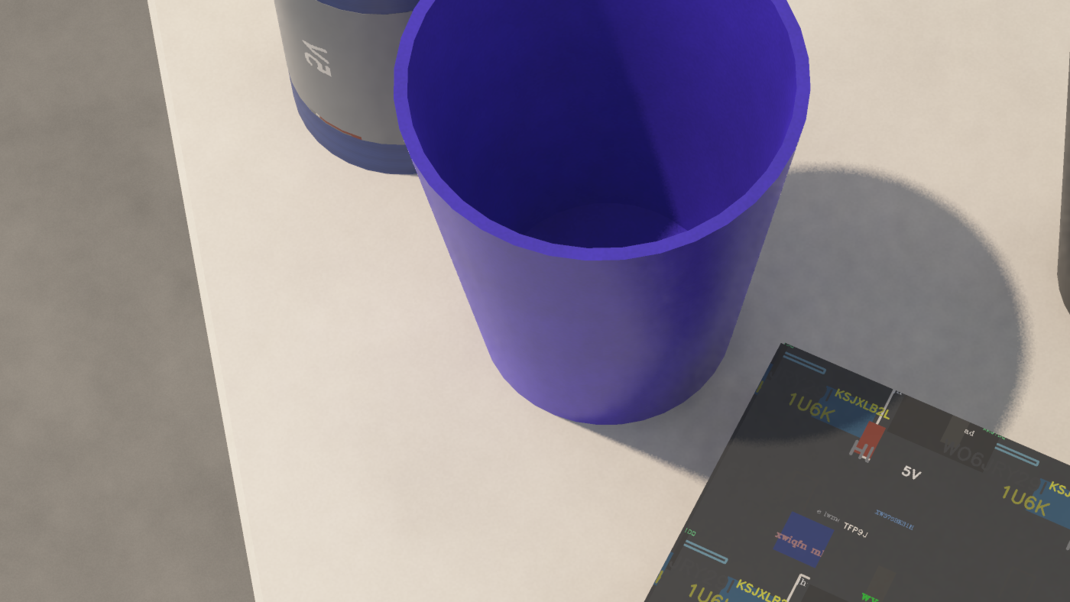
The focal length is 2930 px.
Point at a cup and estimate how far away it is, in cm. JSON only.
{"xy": [600, 173], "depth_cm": 73.2}
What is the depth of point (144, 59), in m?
1.49
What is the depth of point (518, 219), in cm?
73.2
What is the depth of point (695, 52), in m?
0.68
